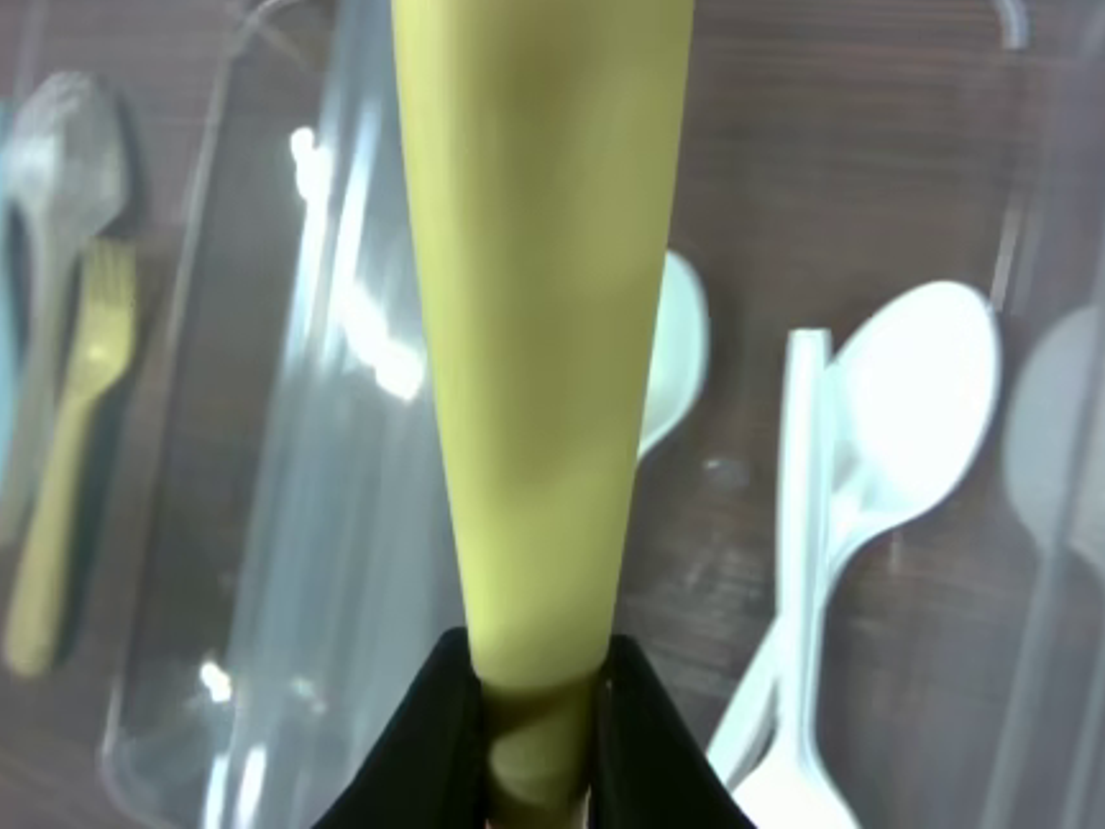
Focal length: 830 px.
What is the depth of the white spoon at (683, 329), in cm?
22.6
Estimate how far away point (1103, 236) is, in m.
0.199
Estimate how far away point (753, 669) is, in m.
0.215
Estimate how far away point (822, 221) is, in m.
0.219
